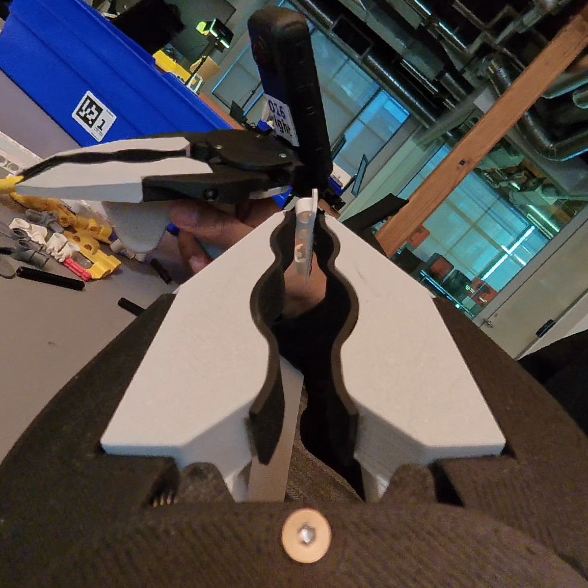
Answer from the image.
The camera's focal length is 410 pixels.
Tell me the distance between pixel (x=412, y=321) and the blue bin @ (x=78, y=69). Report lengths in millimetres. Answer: 423 millimetres
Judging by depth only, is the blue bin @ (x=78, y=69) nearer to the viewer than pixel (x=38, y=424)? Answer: no
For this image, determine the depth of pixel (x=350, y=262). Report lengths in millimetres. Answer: 106 millimetres
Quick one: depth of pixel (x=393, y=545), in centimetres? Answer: 5.2 centimetres
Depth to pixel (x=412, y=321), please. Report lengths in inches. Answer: 3.5 inches
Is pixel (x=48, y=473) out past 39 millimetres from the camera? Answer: yes
